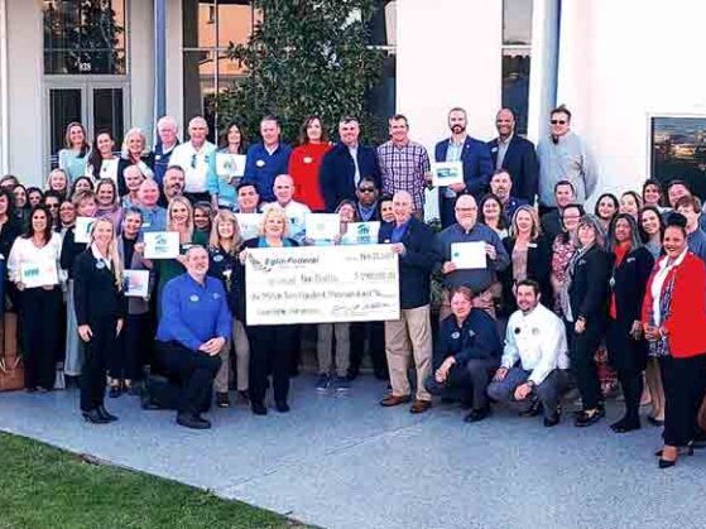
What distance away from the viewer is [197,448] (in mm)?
9838

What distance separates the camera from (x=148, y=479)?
900cm

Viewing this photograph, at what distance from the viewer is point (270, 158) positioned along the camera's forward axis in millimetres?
12882

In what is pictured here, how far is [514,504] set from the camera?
8.43m

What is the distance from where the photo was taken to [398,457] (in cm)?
955

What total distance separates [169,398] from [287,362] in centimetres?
104

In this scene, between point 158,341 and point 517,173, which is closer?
point 158,341

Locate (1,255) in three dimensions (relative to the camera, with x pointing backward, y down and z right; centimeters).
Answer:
(-1139, -8, -309)

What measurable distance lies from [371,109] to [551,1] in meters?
3.84

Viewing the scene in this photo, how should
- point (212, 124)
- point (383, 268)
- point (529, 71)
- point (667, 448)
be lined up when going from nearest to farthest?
1. point (667, 448)
2. point (383, 268)
3. point (529, 71)
4. point (212, 124)

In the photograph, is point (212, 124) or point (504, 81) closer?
point (504, 81)

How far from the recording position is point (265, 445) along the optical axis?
9943 millimetres

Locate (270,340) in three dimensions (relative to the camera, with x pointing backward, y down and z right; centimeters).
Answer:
(-1100, 64, -70)

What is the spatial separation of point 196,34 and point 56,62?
227 cm

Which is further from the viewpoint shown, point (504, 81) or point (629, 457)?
point (504, 81)

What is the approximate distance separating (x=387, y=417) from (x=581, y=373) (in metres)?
1.67

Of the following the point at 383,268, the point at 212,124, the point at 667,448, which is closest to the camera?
the point at 667,448

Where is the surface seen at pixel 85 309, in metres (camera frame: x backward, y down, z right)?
(-10.57, 0.37, -2.19)

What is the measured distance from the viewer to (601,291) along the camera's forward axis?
10125mm

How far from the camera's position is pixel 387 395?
11560 mm

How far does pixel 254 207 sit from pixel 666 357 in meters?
4.10

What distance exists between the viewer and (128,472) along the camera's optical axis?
30.1ft

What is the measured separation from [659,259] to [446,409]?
8.17ft
